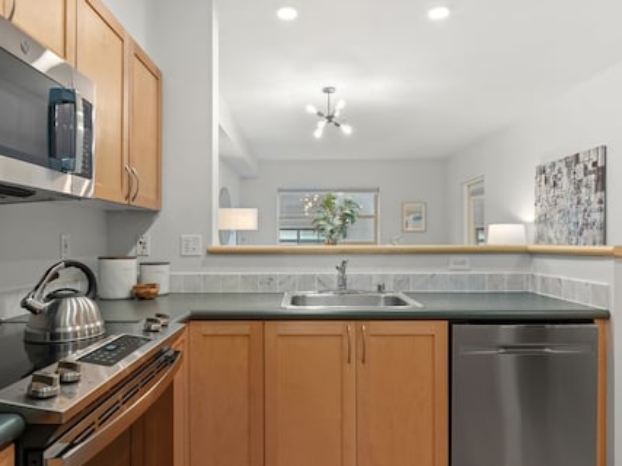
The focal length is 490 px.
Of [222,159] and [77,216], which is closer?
[77,216]

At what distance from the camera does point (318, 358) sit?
6.32 feet

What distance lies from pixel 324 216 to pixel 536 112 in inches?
127

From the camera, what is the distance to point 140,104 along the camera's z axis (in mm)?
2208

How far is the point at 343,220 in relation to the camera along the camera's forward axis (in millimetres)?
3328

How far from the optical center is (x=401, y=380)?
1.92 m

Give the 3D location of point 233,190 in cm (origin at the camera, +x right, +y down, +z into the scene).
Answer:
(-125, -69, 790)

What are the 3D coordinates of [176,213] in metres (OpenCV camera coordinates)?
(-0.70, -0.10, 2.54)

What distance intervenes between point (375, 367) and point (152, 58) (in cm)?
192

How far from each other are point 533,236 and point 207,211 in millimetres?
3892

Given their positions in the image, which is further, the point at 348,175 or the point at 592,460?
the point at 348,175

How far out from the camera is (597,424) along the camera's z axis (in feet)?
6.30

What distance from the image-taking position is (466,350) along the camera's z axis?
1.90 meters

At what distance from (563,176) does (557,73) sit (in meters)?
0.95

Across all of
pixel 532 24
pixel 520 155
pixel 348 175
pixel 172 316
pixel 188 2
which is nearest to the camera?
pixel 172 316

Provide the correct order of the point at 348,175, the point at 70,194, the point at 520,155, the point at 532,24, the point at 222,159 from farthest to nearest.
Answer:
1. the point at 348,175
2. the point at 222,159
3. the point at 520,155
4. the point at 532,24
5. the point at 70,194

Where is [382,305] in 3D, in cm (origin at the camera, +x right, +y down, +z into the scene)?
(36, 36, 248)

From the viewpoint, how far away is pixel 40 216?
1796mm

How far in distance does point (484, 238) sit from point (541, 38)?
13.0 ft

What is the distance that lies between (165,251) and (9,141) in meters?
1.48

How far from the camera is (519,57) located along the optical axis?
3.81 meters

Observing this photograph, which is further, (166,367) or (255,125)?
(255,125)

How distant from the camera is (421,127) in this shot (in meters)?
6.21
